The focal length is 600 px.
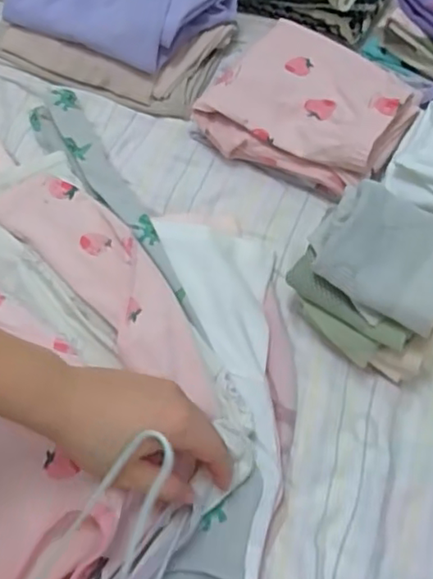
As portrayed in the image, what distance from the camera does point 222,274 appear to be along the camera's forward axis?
52.0 centimetres

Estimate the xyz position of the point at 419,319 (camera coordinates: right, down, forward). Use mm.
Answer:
(140, 17, 444)

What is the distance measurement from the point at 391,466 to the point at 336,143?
27.0cm

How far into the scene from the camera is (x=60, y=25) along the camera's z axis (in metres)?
0.59

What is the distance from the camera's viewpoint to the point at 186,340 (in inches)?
18.67

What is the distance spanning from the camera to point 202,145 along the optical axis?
1.982 feet

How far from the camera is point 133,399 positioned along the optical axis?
0.38 m

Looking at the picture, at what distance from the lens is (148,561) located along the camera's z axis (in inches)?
17.00

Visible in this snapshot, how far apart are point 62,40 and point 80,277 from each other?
0.28m

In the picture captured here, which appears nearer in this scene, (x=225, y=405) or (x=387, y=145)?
(x=225, y=405)

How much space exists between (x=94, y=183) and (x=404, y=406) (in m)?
0.33

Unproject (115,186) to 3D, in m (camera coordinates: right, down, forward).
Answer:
(-0.099, -0.102, 0.567)

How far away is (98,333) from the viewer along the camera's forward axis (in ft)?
1.59

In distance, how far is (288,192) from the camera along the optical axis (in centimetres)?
58.8

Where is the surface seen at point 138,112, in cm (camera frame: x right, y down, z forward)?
(-8.4, -19.0, 61.7)

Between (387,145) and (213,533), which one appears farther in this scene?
(387,145)

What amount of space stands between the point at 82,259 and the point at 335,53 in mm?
345

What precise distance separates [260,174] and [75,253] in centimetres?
20.6

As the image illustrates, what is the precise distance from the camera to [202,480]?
1.420 ft

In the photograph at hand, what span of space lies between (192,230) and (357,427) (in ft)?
0.69

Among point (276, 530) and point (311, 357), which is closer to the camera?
point (276, 530)
